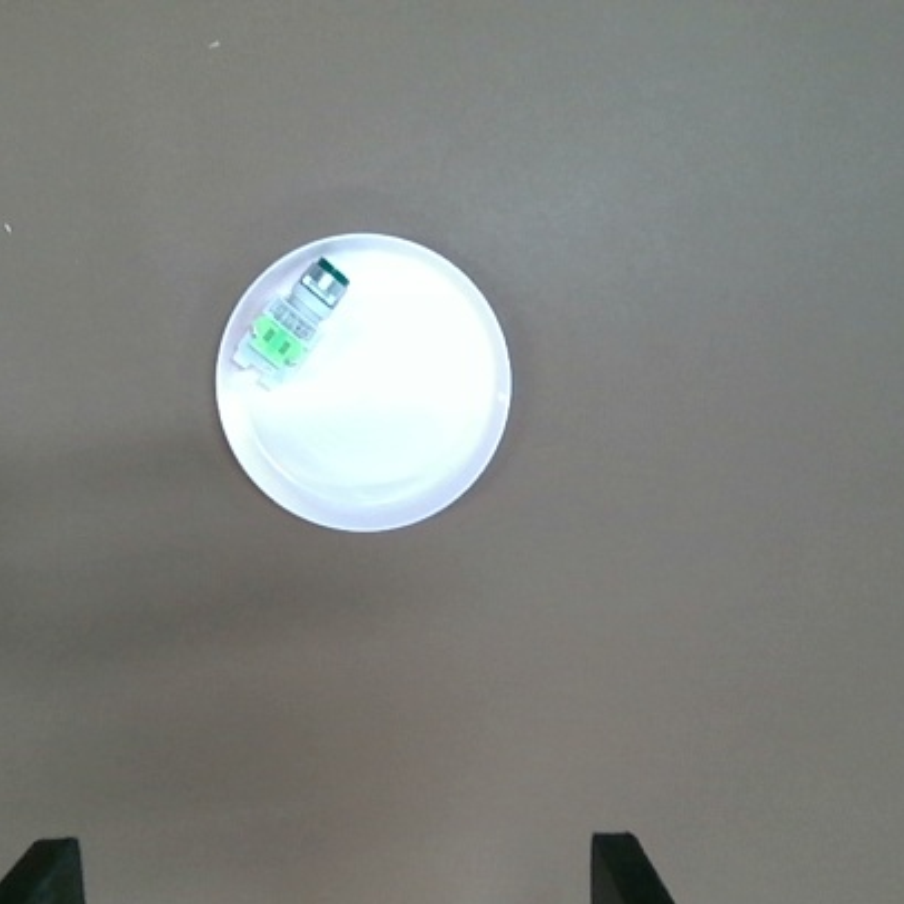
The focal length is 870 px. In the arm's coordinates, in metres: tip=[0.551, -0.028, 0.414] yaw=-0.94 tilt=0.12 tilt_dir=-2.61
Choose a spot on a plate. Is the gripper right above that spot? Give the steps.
Plate: at (381, 428)
Spot straight below the gripper: (378, 479)
Gap right in the image ≈ 0.003 m
Gap up in the image ≈ 0.033 m
Image right, in the arm's axes = (cos(yaw), sin(yaw)) = (cos(-0.94), sin(-0.94)) = (0.590, -0.808)
Image up, in the arm's axes = (-sin(yaw), cos(yaw)) = (0.808, 0.590)
Move = gap right * image right + gap up * image up = 0.003 * (0.590, -0.808) + 0.033 * (0.808, 0.590) = (0.028, 0.017) m
Target = tip + move = (0.551, -0.028) + (0.028, 0.017) = (0.579, -0.011) m
Distance to move = sqrt(0.028^2 + 0.017^2) = 0.033 m
Lined up (within 0.02 m)? 0.033 >= 0.02, so no
